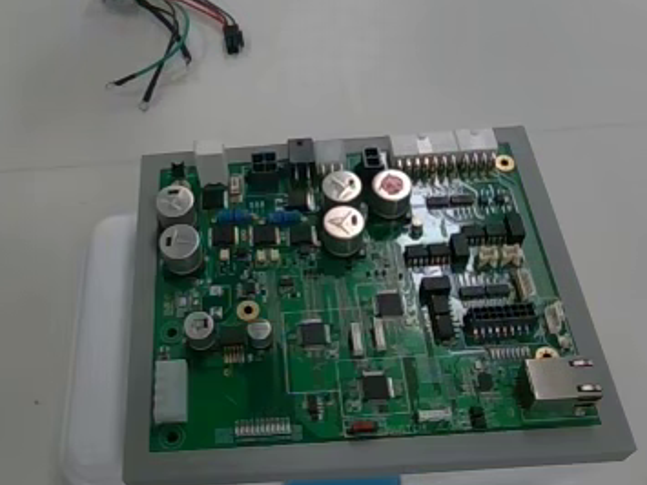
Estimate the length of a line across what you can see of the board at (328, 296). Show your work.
True size ≈ 17.0 cm
Endpoints: (156, 304), (555, 286)
Size in pixels = √((555 − 156)² + (304 − 286)²) = 399 px
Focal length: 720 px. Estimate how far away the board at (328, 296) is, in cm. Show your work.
Depth = focal length × true size ÷ size in pixels = 720 × 17.0 ÷ 399 = 30.7 cm
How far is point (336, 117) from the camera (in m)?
0.56
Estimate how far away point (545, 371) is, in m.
0.27
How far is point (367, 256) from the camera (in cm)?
31.9
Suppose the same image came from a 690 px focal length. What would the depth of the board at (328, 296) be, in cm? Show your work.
Depth = focal length × true size ÷ size in pixels = 690 × 17.0 ÷ 399 = 29.4 cm
